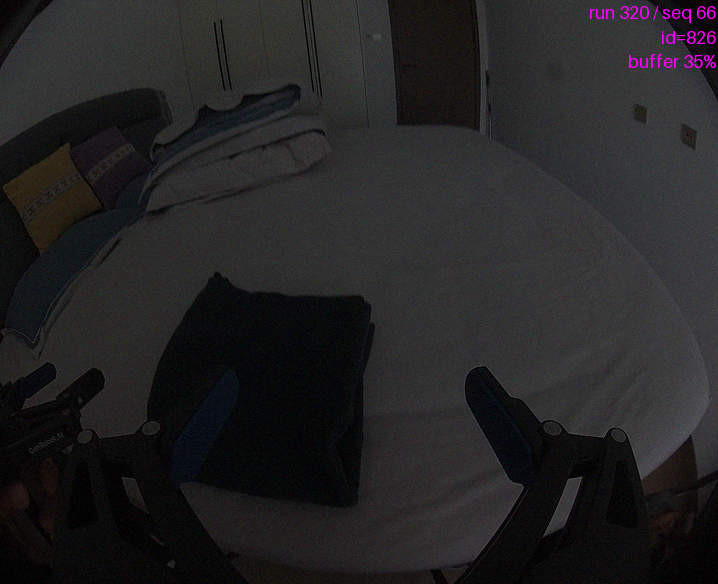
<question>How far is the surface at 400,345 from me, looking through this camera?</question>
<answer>Approximately 32.6 cm</answer>
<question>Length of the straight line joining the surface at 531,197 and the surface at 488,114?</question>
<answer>Approximately 231.5 cm</answer>
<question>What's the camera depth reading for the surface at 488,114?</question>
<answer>Approximately 212.2 cm</answer>
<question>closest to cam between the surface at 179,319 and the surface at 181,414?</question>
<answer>The surface at 181,414</answer>
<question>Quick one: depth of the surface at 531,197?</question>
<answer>Approximately 58.0 cm</answer>
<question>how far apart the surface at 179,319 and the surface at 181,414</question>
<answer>Approximately 39.1 cm</answer>
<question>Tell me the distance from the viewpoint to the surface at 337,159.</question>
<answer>Approximately 90.2 cm</answer>
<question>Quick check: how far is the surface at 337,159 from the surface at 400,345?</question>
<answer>Approximately 78.4 cm</answer>
